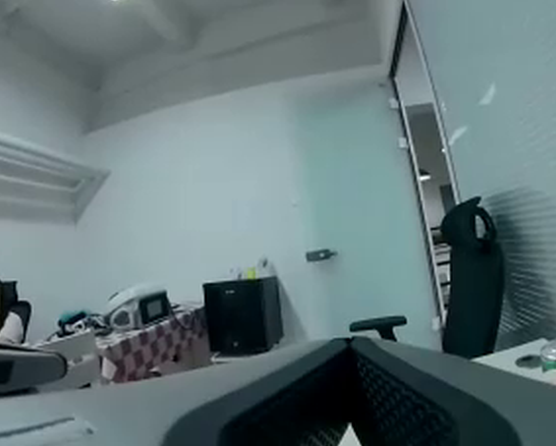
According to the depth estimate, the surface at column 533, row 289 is 0.65m from the camera.
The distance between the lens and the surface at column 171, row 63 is 2.88m.
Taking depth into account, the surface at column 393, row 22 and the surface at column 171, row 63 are 2.31m apart.
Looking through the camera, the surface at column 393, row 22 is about 1.56m away.
